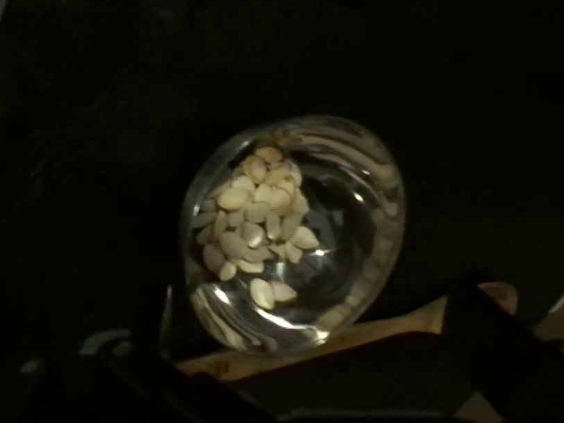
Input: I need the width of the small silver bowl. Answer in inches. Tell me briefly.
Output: Somewhere near 4.5 inches.
